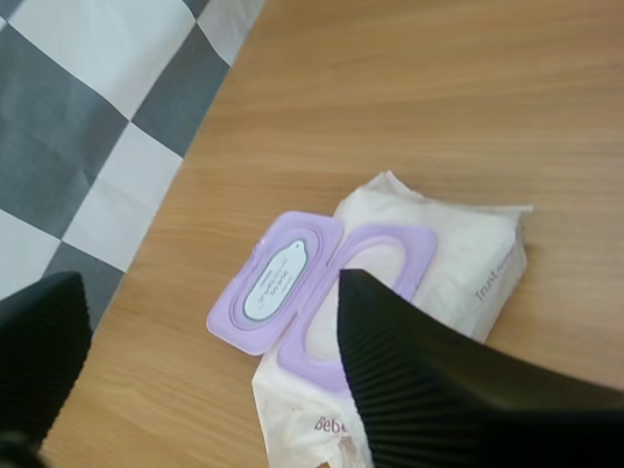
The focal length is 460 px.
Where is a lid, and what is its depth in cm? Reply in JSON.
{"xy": [260, 302], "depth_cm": 31.2}
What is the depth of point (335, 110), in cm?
47.1
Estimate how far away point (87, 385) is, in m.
0.441
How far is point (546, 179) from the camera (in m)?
0.322
